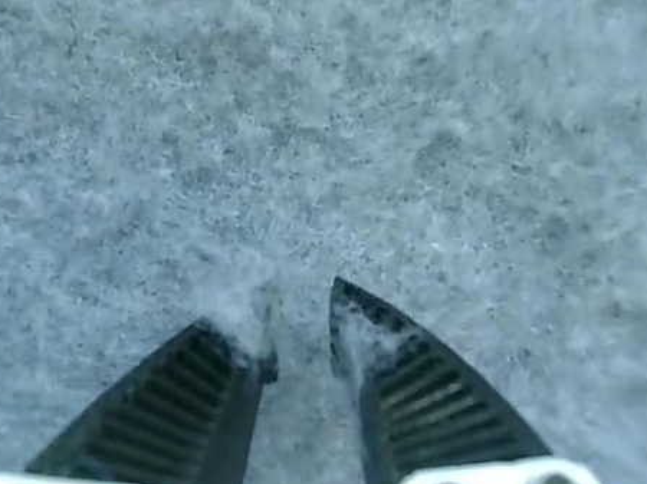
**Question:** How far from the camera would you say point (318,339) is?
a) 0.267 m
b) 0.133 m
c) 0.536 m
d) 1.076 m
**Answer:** b

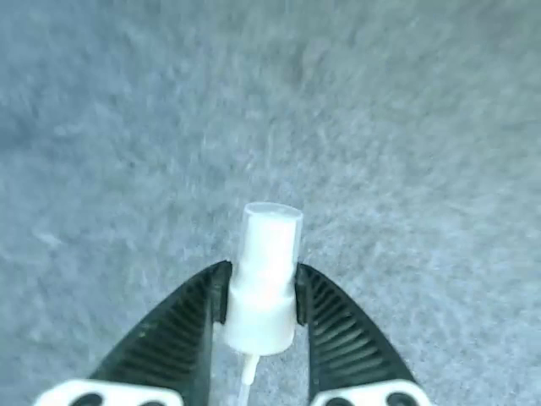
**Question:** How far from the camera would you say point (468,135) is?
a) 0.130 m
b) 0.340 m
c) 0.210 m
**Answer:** c

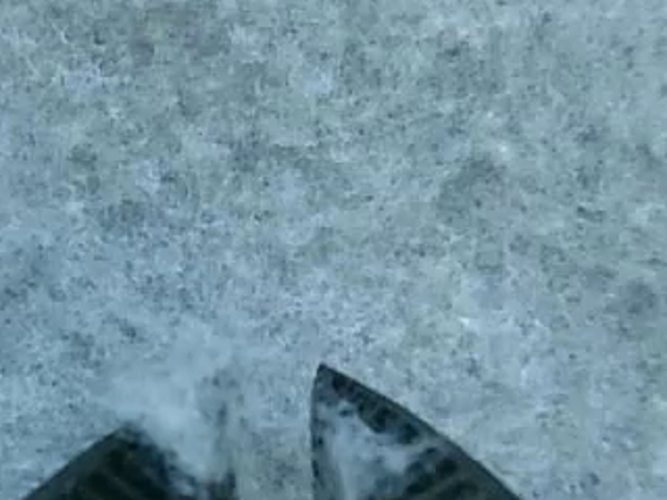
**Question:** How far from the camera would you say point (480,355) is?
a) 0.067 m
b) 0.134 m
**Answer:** b

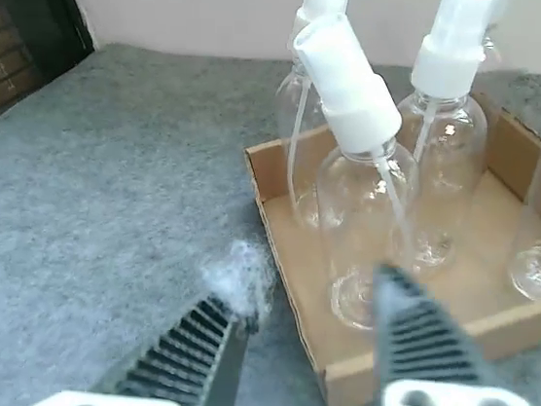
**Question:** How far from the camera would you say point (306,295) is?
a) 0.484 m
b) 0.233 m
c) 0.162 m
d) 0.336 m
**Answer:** b

